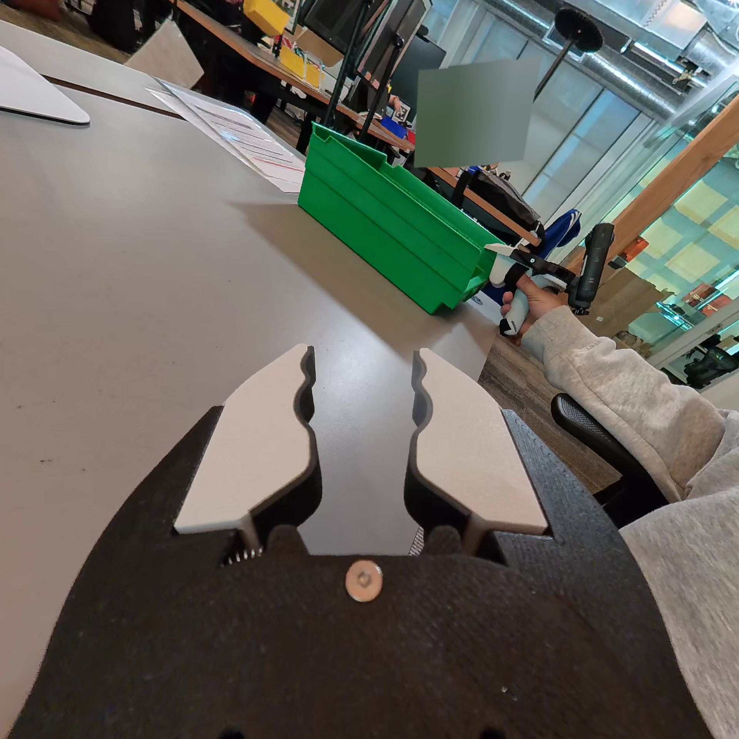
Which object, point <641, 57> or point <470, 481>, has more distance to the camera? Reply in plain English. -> In terms of distance to the camera, between point <641, 57> and point <470, 481> the larger belongs to point <641, 57>.
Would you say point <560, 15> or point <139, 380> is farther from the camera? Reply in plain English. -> Comparing how far point <560, 15> and point <139, 380> are from the camera, the farther is point <560, 15>.
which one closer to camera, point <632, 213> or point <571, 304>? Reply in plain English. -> Comparing point <632, 213> and point <571, 304>, the smaller distance from the camera belongs to point <571, 304>.
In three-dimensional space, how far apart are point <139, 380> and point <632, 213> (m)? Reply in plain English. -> The straight-line distance between point <139, 380> and point <632, 213> is 3.07 m.
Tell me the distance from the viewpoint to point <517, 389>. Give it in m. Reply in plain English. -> The depth of point <517, 389> is 2.21 m.
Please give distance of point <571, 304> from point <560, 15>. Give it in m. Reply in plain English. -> The Euclidean distance from point <571, 304> to point <560, 15> measures 3.21 m.
